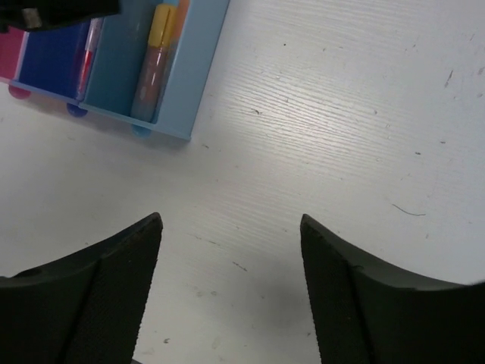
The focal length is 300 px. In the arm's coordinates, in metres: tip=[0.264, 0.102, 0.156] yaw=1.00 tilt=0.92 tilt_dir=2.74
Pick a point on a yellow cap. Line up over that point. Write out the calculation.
Yellow cap: pixel (164, 18)
Going straight down, the gripper lands at: (269, 205)
Error right in the picture ≈ -0.101 m
Error up in the picture ≈ 0.183 m
Picture right, in the arm's axes = (cos(yaw), sin(yaw)) = (cos(1.00), sin(1.00)) = (0.540, 0.841)
Picture up, in the arm's axes = (-sin(yaw), cos(yaw)) = (-0.841, 0.540)
Move = error right * picture right + error up * picture up = -0.101 * (0.540, 0.841) + 0.183 * (-0.841, 0.540) = (-0.208, 0.014) m
Target = tip + move = (0.264, 0.102) + (-0.208, 0.014) = (0.056, 0.116) m
Distance to move = sqrt((-0.208)^2 + 0.014^2) = 0.208 m
Already lined up (within 0.02 m)? 0.208 >= 0.02, so no
